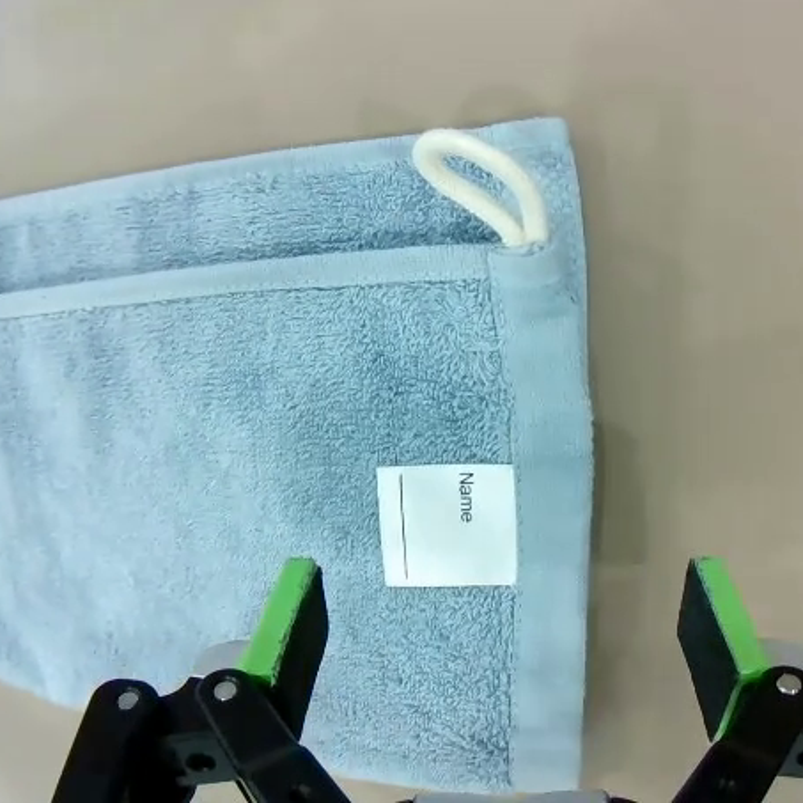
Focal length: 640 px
Against the white name tag, is the towel located at [240, 431] positioned right or left in this shot? Answer: left
Is the white name tag too wide to grasp if the fingers open to 20 mm? Return a boolean. Answer: True
